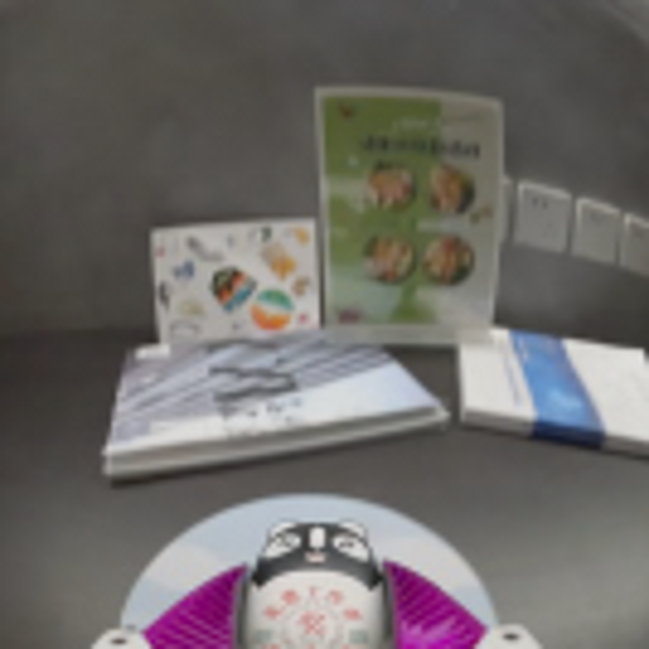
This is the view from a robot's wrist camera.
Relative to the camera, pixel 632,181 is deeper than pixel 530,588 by 30 centimeters.
